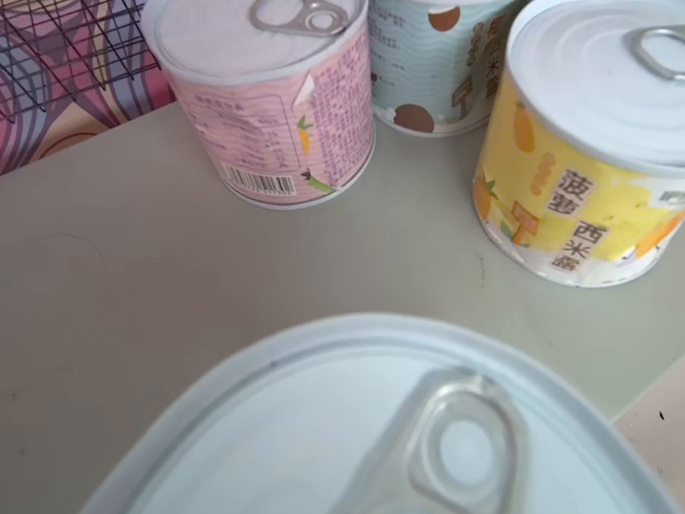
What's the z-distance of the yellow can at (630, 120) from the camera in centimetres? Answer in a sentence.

It's roughly 9.3 cm from the lens.

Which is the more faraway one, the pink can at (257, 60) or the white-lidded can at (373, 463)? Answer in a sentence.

My answer is the pink can.

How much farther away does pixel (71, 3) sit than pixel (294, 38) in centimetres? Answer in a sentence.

That's about 19.2 cm.

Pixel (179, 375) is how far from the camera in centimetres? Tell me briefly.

14.2 cm.

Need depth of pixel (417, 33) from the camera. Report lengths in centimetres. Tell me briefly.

13.4 cm from the camera.

